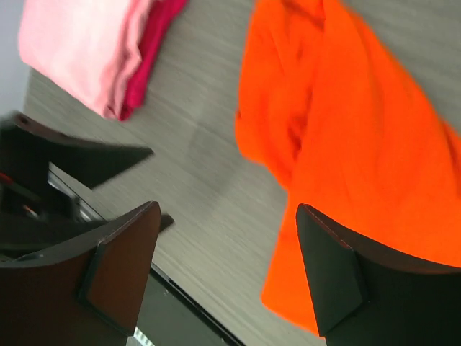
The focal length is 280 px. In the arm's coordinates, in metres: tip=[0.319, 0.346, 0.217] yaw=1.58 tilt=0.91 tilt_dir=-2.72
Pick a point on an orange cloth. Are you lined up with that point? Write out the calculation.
Orange cloth: pixel (335, 118)
Spot straight below the gripper: (299, 182)
Gap right in the picture ≈ 0.035 m
Gap up in the picture ≈ 0.063 m
Picture right, in the arm's axes = (cos(yaw), sin(yaw)) = (cos(1.58), sin(1.58)) = (-0.009, 1.000)
Picture up, in the arm's axes = (-sin(yaw), cos(yaw)) = (-1.000, -0.009)
Move = gap right * picture right + gap up * picture up = 0.035 * (-0.009, 1.000) + 0.063 * (-1.000, -0.009) = (-0.063, 0.034) m
New position = tip + move = (0.319, 0.346) + (-0.063, 0.034) = (0.256, 0.380) m
Length of the move = sqrt((-0.063)^2 + 0.034^2) = 0.072 m
Lined up (within 0.02 m)? 0.072 >= 0.02, so no
